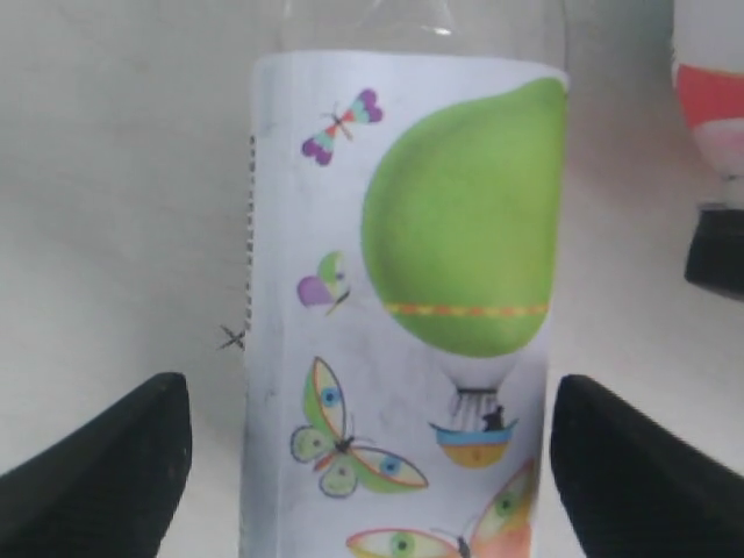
the black cap located at 716,249 distance from viewpoint: 4.8 inches.
the black cap located at 716,249 L-R distance from jaws: Right: 2.8 inches.
